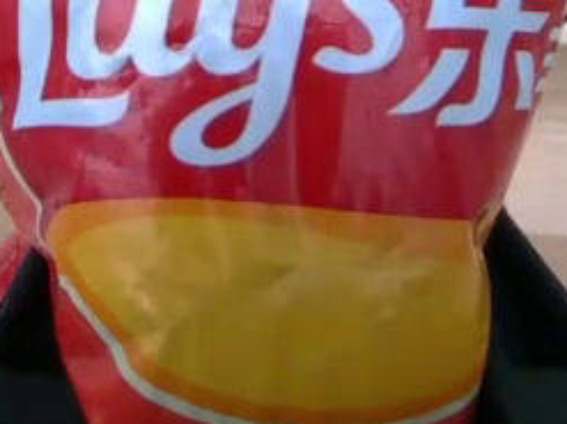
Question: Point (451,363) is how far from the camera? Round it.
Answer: 0.08m

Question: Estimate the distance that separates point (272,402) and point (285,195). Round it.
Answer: 0.02m

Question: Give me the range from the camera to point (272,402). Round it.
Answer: 0.07m

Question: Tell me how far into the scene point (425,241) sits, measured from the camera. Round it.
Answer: 0.07m

